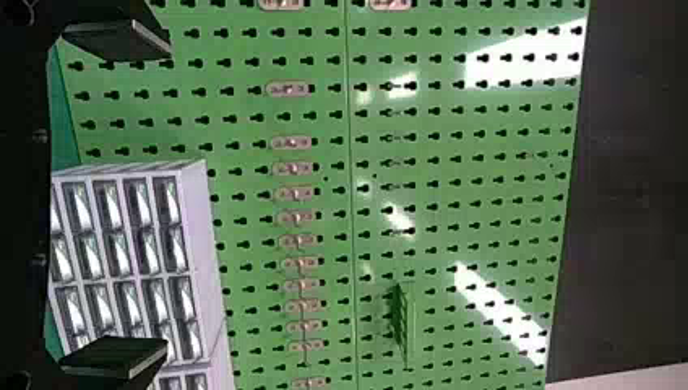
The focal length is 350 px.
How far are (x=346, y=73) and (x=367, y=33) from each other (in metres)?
0.082

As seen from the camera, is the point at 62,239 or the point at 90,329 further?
the point at 90,329

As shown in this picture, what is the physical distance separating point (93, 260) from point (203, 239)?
6.38 inches

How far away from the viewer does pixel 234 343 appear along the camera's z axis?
29.61 inches

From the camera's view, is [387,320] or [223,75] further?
[387,320]

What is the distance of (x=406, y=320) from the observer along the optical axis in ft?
2.379

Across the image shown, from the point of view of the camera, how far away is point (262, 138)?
661 millimetres

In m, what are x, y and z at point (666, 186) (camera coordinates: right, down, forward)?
(0.830, -0.029, 0.888)

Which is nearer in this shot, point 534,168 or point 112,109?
point 112,109

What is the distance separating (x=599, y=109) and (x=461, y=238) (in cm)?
45.2

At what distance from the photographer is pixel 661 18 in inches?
30.58

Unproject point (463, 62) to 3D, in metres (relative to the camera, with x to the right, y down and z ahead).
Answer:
(0.241, -0.267, 0.691)

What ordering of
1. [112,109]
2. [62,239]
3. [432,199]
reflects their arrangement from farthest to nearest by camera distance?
[432,199] > [112,109] > [62,239]

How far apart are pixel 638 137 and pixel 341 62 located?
2.481 feet

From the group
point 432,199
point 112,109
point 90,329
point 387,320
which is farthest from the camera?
point 387,320

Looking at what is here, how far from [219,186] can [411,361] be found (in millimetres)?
535

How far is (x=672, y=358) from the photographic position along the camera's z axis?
3.423ft

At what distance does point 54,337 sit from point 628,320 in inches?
52.91

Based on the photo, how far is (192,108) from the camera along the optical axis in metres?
0.634

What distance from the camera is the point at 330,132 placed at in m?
0.678

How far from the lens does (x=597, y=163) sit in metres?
0.848

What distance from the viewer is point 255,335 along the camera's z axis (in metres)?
0.754

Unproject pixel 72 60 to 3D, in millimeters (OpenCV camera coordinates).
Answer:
(-457, -231, 588)
